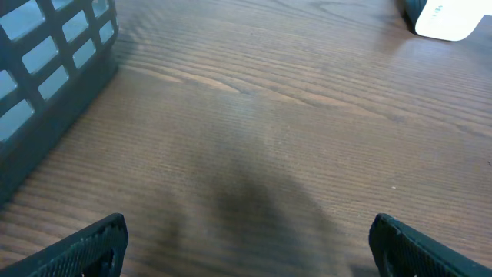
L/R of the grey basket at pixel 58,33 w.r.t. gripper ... Left
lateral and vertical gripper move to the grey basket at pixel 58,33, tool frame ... 121 mm to the left, 63 mm up
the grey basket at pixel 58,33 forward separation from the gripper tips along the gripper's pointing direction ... 101 mm
